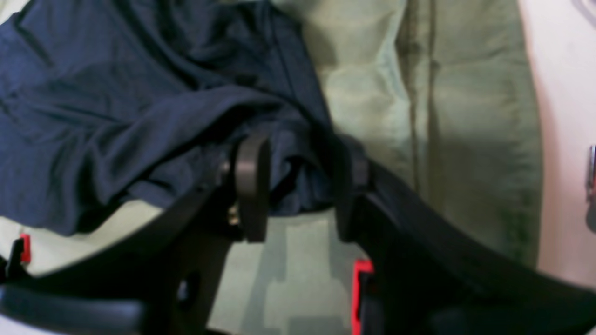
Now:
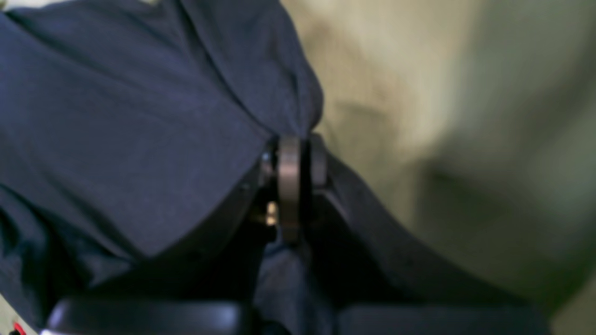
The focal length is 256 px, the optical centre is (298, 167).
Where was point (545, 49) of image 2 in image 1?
out of view
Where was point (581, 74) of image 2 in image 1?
out of view
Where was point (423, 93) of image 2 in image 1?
out of view
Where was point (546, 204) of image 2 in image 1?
out of view
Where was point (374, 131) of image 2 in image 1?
out of view
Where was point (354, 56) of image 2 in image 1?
out of view
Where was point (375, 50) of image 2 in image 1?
out of view
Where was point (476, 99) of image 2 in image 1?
out of view
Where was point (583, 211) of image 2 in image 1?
out of view
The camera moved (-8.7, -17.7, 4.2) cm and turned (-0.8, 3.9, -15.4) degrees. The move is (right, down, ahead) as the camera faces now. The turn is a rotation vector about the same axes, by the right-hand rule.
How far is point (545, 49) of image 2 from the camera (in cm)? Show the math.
Match in image 1: out of view, so can't triangulate
Depth by eye ~ 12.4 cm
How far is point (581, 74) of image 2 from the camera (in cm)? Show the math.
Match in image 1: out of view, so can't triangulate
Depth by eye ~ 12.0 cm
